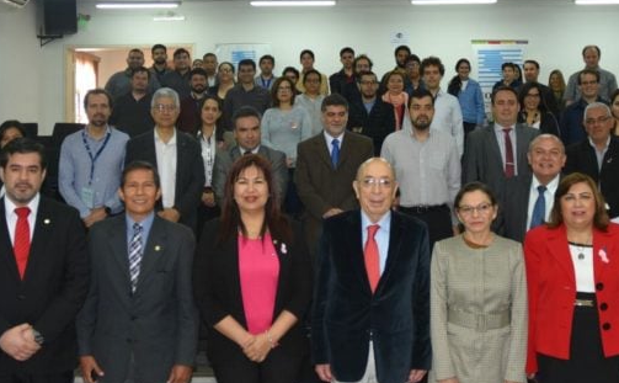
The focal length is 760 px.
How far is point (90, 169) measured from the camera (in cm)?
465

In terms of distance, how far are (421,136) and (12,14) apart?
8.59 m

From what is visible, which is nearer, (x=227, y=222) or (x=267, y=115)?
(x=227, y=222)

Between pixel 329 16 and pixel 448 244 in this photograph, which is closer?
pixel 448 244

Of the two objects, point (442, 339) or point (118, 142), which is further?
point (118, 142)

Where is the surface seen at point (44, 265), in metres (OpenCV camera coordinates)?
(-1.00, 0.28, 2.95)

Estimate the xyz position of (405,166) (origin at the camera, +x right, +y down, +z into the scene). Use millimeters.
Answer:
(592, -152, 4660)

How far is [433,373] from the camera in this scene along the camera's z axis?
288 cm

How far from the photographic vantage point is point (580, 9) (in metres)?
11.8

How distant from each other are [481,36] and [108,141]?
27.8 feet

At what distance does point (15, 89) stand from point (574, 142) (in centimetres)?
840

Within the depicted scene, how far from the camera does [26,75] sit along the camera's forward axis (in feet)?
38.6

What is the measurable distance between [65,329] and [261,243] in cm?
81

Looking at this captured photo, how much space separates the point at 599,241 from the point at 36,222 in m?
2.16

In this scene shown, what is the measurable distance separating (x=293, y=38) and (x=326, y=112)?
766cm

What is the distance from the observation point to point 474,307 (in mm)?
2829

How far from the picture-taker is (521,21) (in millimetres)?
11881

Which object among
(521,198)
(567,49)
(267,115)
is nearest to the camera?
(521,198)

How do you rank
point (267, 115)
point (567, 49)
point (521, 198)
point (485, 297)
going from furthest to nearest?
point (567, 49) → point (267, 115) → point (521, 198) → point (485, 297)

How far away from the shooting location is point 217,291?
2.96 meters

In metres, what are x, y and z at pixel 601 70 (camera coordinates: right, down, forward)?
(3.15, -1.30, 8.05)

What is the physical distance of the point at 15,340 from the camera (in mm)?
2847

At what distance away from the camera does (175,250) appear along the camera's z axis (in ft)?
9.94
